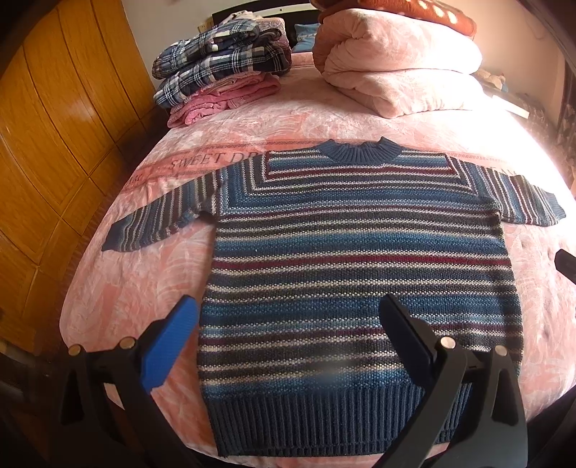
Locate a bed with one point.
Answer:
(119,288)
